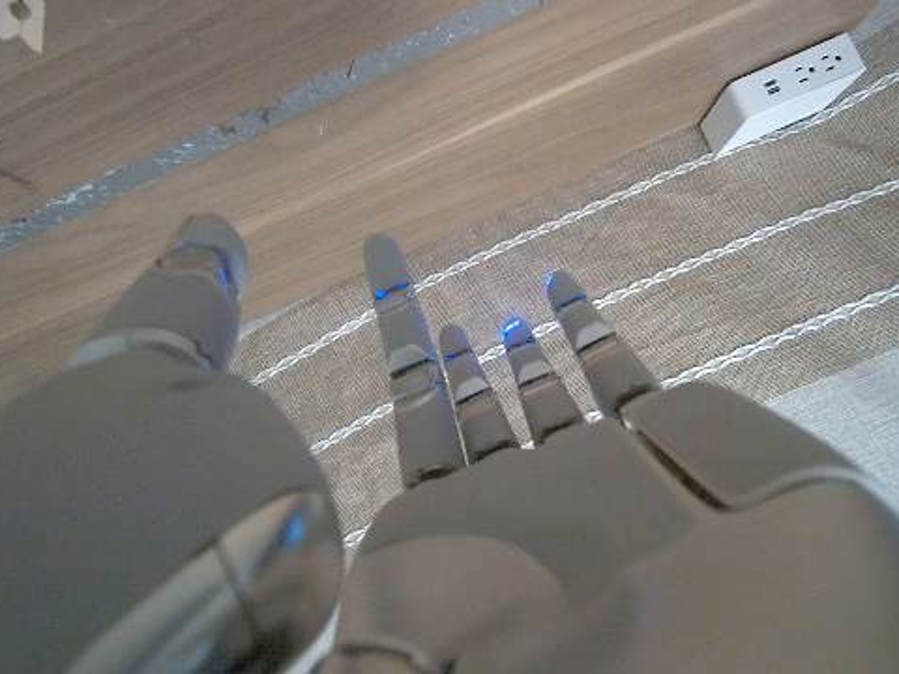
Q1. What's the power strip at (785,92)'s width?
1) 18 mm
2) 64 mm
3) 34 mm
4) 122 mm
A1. 2

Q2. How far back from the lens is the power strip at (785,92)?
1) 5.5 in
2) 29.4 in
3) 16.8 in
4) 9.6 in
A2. 3

